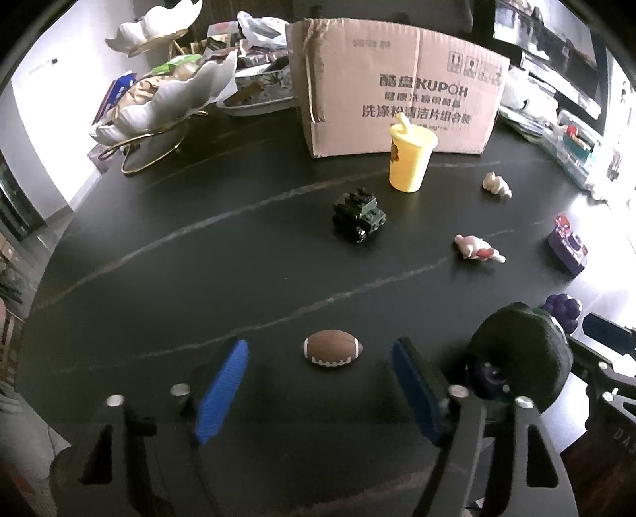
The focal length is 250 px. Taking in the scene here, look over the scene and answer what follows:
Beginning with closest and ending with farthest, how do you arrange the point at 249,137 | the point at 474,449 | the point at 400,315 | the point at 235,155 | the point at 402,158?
the point at 474,449 → the point at 400,315 → the point at 402,158 → the point at 235,155 → the point at 249,137

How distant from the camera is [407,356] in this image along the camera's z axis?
0.10 meters

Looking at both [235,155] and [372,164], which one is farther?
[235,155]

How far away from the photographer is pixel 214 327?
0.15 metres

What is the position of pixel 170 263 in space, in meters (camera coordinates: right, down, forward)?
(-0.125, -0.011, 0.179)

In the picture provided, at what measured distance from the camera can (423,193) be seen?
0.20 m

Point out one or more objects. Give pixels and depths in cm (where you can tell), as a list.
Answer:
- gold wire stand (136, 170)
- small brown toy football (333, 350): 12.1 cm
- white figurine (496, 185): 19.4 cm
- straw (403, 124): 15.6 cm
- cardboard box (398, 86): 17.0 cm
- green toy truck (360, 215): 16.1 cm

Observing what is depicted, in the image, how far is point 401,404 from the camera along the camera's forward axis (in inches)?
4.60

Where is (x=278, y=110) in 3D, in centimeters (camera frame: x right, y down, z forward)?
(-6.8, -27.9, 34.1)

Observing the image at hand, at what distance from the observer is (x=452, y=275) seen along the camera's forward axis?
6.18 inches

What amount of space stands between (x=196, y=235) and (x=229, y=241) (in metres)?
0.04

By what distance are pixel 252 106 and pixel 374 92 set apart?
24.1cm

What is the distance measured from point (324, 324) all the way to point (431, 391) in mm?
82

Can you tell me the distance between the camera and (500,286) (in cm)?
14.9

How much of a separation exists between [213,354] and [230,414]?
0.130 feet

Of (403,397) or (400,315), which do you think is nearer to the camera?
(403,397)

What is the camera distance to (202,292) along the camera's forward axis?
0.16 metres

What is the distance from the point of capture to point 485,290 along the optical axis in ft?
0.49
